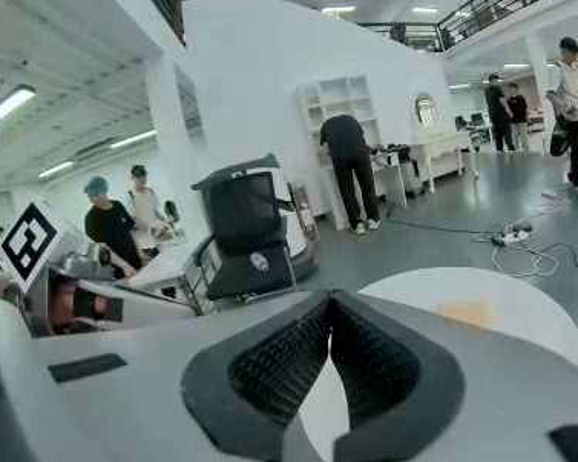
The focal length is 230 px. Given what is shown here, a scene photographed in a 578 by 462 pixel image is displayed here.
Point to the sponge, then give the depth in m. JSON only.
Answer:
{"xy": [463, 313], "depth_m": 0.357}

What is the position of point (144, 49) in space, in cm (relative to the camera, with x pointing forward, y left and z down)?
(157.8, 141.7, -152.8)

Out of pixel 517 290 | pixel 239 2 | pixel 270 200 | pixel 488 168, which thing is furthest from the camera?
pixel 488 168

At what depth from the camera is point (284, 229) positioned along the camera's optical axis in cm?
133.8

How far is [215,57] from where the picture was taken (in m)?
2.466

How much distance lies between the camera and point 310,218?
254.3 cm

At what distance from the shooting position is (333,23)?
2.431 m

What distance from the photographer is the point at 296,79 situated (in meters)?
2.607

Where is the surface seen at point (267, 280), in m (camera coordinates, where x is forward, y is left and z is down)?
(1.279, 0.116, 0.263)

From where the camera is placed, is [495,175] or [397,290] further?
[495,175]

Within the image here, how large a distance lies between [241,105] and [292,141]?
816 mm

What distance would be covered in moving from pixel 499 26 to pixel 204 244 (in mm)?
5933

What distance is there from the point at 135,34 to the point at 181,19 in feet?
5.582

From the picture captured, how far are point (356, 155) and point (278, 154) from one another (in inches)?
45.65

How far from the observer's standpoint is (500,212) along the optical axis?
5.673ft

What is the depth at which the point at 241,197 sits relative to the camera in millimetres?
1606

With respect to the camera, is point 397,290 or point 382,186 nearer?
point 397,290

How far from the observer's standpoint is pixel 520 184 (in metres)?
1.991
